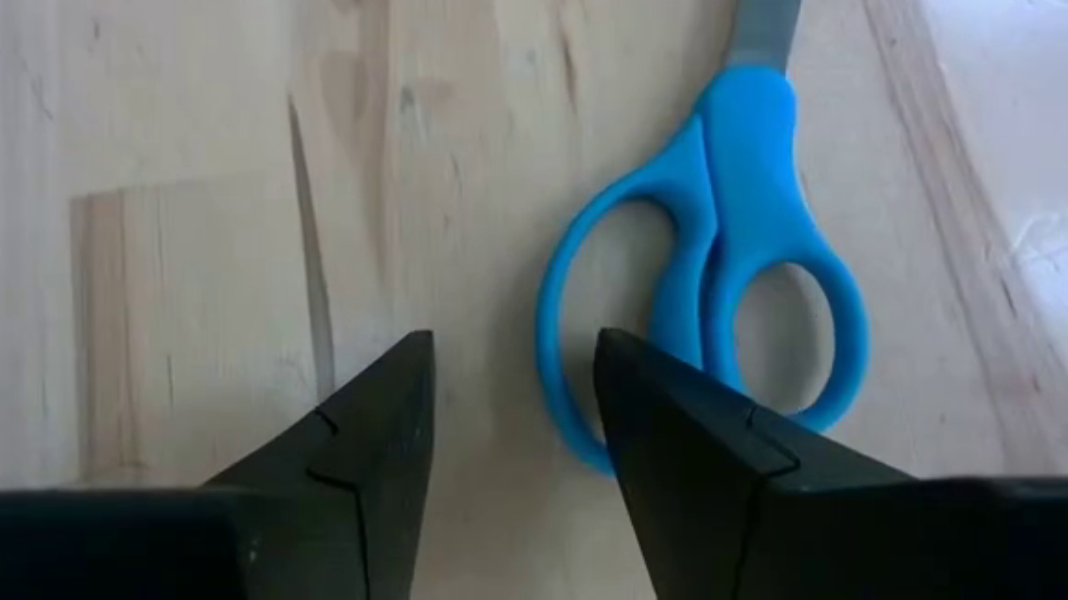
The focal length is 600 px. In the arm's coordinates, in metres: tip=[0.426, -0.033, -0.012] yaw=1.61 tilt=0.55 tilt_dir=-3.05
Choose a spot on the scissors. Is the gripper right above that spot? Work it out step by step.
Scissors: pixel (719, 179)
Spot straight below the gripper: (534, 364)
Offset right in the image ≈ 0.036 m
Offset up in the image ≈ 0.037 m
Image right, in the arm's axes = (cos(yaw), sin(yaw)) = (cos(1.61), sin(1.61)) = (-0.039, 0.999)
Image up, in the arm's axes = (-sin(yaw), cos(yaw)) = (-0.999, -0.039)
Move = offset right × image right + offset up × image up = 0.036 × (-0.039, 0.999) + 0.037 × (-0.999, -0.039) = (-0.038, 0.035) m
Target = tip + move = (0.426, -0.033) + (-0.038, 0.035) = (0.388, 0.002) m
Distance to move = √((-0.038)² + 0.035²) = 0.052 m
Lined up (within 0.02 m)? 0.052 ≥ 0.02, so no
